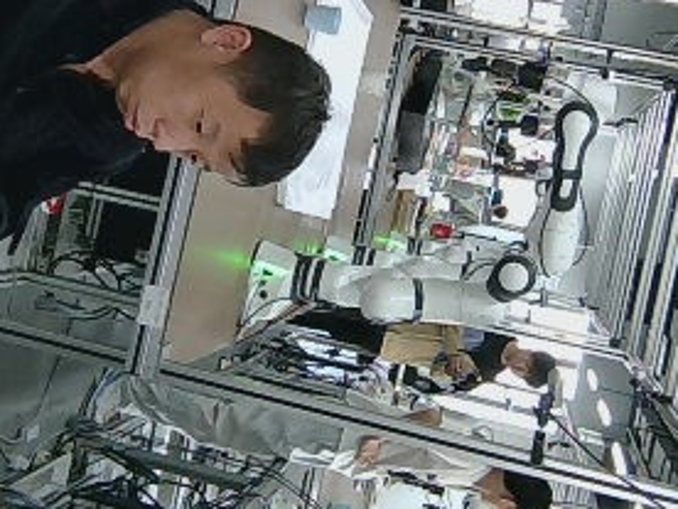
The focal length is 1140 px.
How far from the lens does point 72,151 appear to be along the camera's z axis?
1203 millimetres

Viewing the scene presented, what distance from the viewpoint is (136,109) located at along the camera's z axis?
117.9 centimetres

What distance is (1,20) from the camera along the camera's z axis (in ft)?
3.785

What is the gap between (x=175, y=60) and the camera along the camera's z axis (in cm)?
116.8
